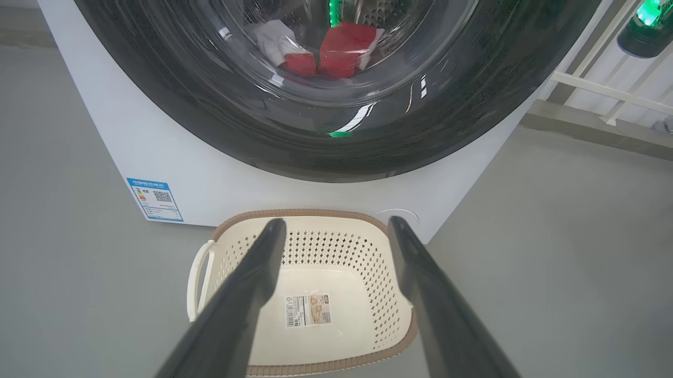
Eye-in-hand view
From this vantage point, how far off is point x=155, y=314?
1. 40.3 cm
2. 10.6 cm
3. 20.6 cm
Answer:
1. 40.3 cm
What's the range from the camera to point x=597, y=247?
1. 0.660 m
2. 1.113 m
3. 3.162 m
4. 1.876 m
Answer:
1. 0.660 m
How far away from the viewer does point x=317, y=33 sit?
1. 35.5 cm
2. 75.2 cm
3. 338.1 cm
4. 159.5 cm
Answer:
1. 35.5 cm
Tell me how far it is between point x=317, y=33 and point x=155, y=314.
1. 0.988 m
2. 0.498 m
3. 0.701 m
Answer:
2. 0.498 m
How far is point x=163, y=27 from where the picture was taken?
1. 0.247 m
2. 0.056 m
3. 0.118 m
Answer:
1. 0.247 m
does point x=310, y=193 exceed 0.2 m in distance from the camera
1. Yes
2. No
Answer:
1. Yes
